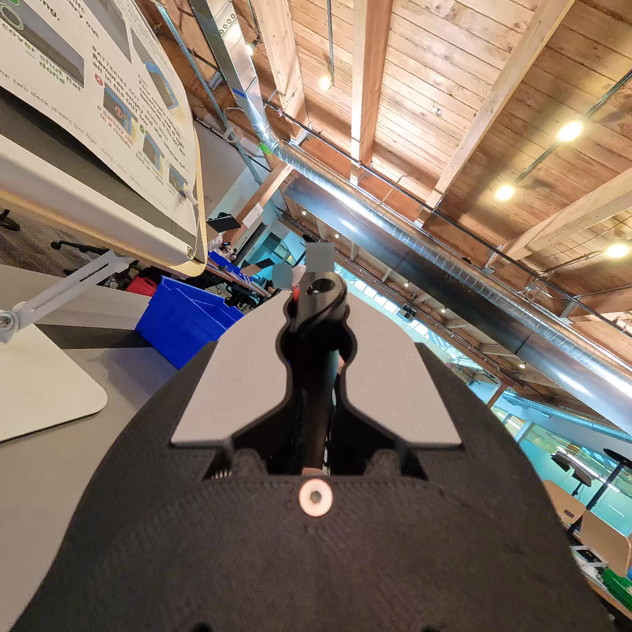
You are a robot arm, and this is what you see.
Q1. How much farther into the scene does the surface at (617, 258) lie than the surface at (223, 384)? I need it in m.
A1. By about 2.83 m.

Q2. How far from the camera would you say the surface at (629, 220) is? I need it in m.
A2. Around 2.48 m.

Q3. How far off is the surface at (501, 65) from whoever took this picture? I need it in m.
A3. It's 2.13 m away.

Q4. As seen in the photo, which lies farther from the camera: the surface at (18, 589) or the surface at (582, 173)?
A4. I'd go with the surface at (582, 173).

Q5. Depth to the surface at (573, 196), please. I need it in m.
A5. Maybe 2.64 m.

